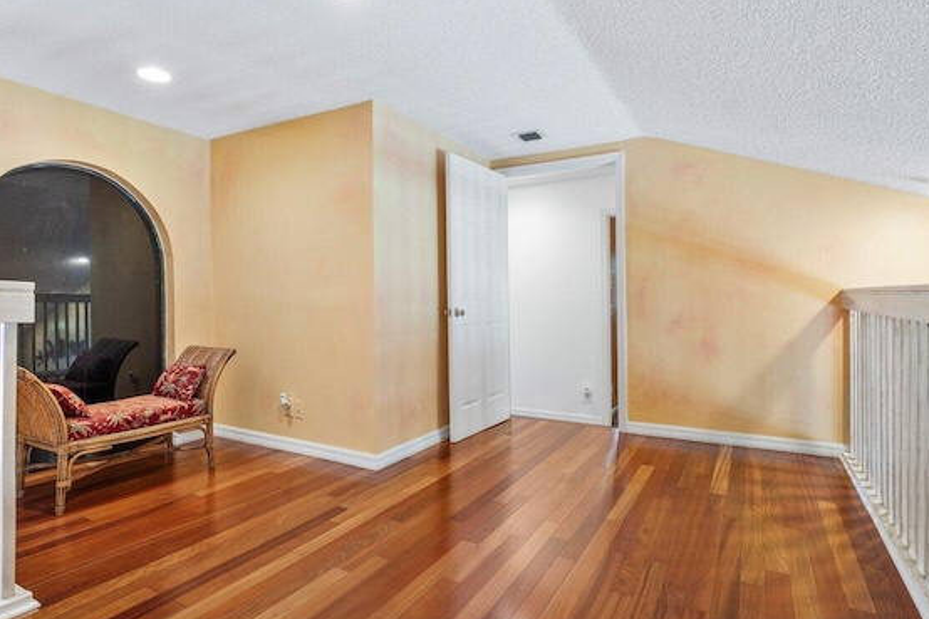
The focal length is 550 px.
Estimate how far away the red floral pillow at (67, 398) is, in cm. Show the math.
Endpoints: (45, 384), (89, 415)
Actual size ≈ 29.2 cm
Size in the image = √((89 − 45)² + (415 − 384)²) = 54 px
Depth = focal length × actual size ÷ size in the image = 550 × 29.2 ÷ 54 = 297.4 cm
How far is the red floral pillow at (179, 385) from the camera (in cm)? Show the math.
Endpoints: (155, 382), (202, 382)
Actual size ≈ 31.2 cm
Size in the image = 202 − 155 = 47 px
Depth = focal length × actual size ÷ size in the image = 550 × 31.2 ÷ 47 = 365.1 cm
